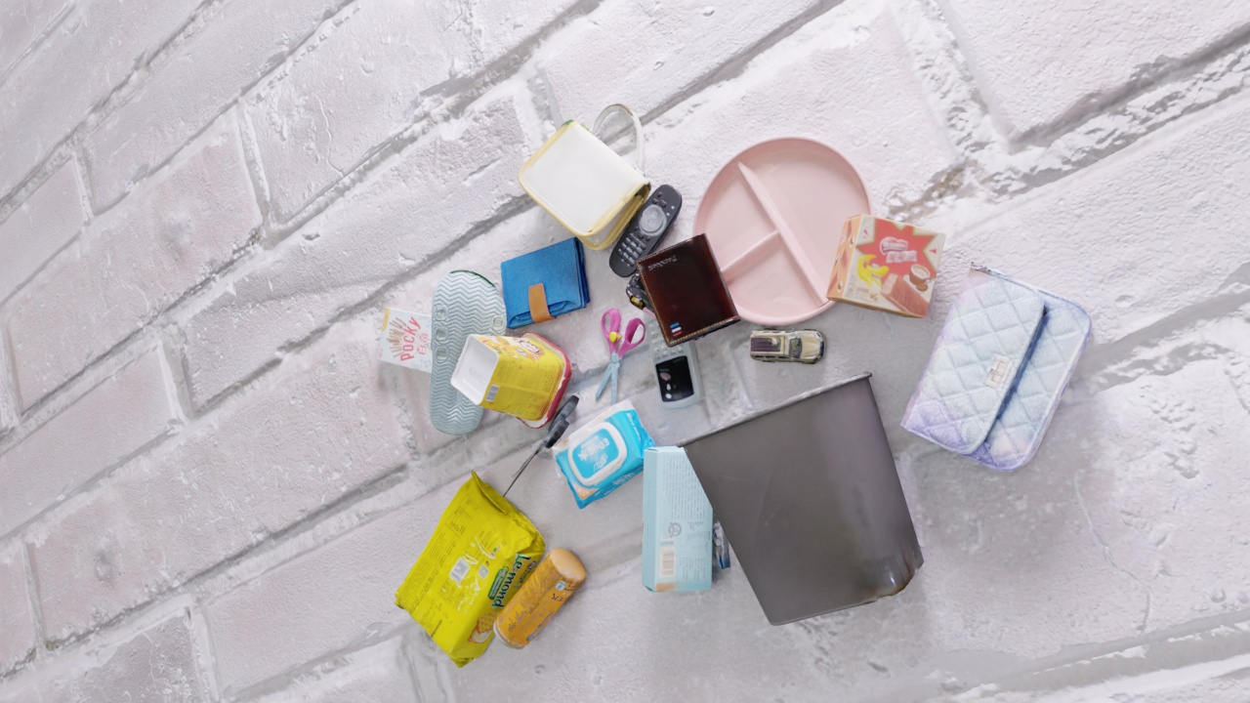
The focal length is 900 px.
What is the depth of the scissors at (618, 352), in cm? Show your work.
Opposite edges: (619, 310), (612, 404)
True span across the view ≈ 12.5 cm
Apparent span = √((619 − 612)² + (404 − 310)²) = 94 px
Distance = focal length × true span ÷ apparent span = 900 × 12.5 ÷ 94 = 119.7 cm
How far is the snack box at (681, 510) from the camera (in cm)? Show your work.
Opposite edges: (678, 446), (676, 591)
True span across the view ≈ 17.7 cm
Apparent span = √((678 − 676)² + (591 − 446)²) = 145 px
Distance = focal length × true span ÷ apparent span = 900 × 17.7 ÷ 145 = 109.9 cm
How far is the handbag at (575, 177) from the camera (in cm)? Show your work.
Opposite edges: (637, 116), (550, 215)
True span across the view ≈ 17.7 cm
Apparent span = √((637 − 550)² + (215 − 116)²) = 132 px
Distance = focal length × true span ÷ apparent span = 900 × 17.7 ÷ 132 = 120.7 cm
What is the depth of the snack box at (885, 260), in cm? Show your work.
Opposite edges: (835, 254), (936, 277)
True span across the view ≈ 11.2 cm
Apparent span = √((936 − 835)² + (277 − 254)²) = 104 px
Distance = focal length × true span ÷ apparent span = 900 × 11.2 ÷ 104 = 96.9 cm
